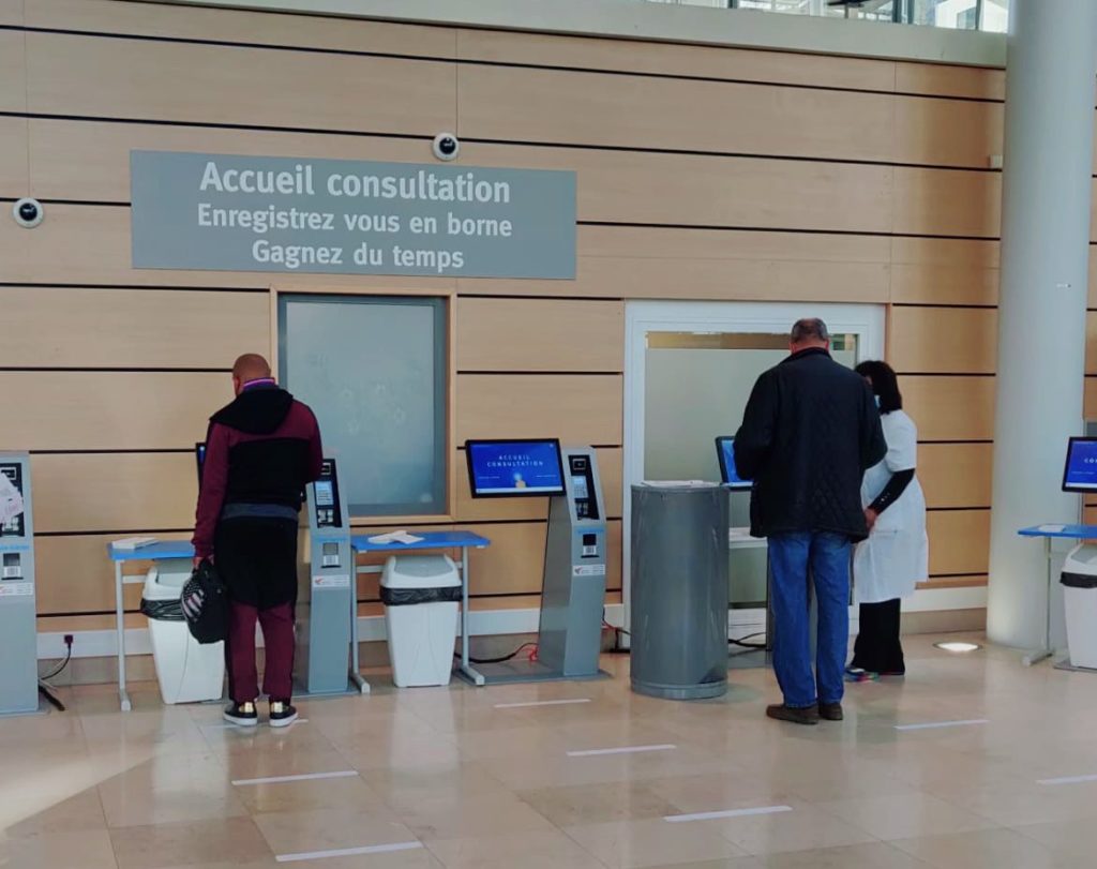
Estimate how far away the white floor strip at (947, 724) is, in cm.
551.4
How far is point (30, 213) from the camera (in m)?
6.11
